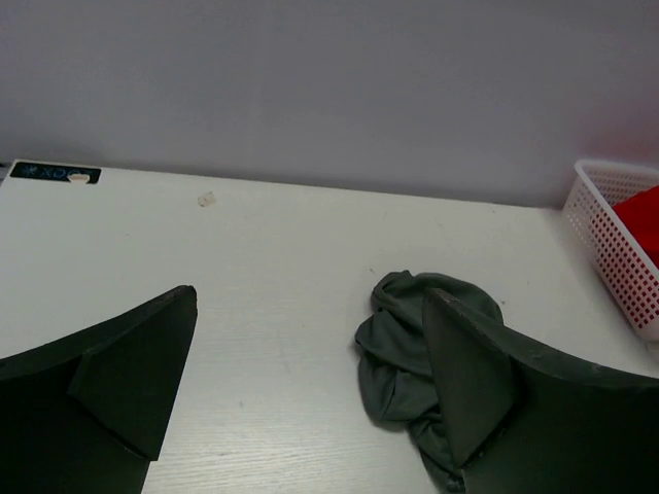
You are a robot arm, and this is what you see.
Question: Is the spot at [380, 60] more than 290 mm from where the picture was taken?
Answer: Yes.

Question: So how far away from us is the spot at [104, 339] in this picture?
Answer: 94 mm.

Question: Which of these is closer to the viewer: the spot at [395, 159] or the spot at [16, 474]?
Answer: The spot at [16, 474].

